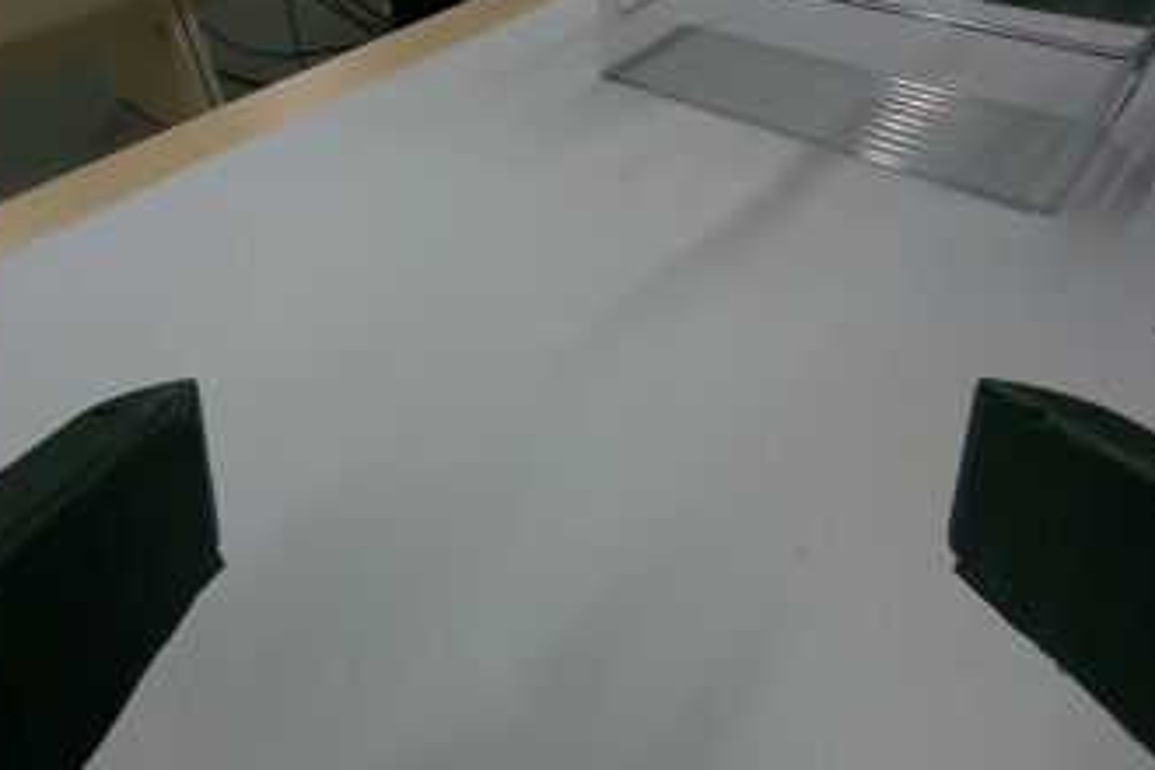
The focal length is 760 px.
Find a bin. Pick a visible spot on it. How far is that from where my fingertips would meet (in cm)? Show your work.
Where the fingertips would meet: pixel (586, 401), depth ~ 11.4 cm
Bin: pixel (901, 50), depth ~ 35.7 cm
Forward = object depth - fingertip depth = 35.7 - 11.4 = 24.3 cm
Right of the fingertips ~ 17.0 cm
Down from the fingertips ~ -14.9 cm
Total distance = sqrt(forward**2 + right**2 + down**2) = sqrt(24.3**2 + 17.0**2 + (-14.9)**2) = 33.2 cm
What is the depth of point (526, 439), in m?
0.262
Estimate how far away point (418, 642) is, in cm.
21.1
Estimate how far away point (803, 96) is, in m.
0.412
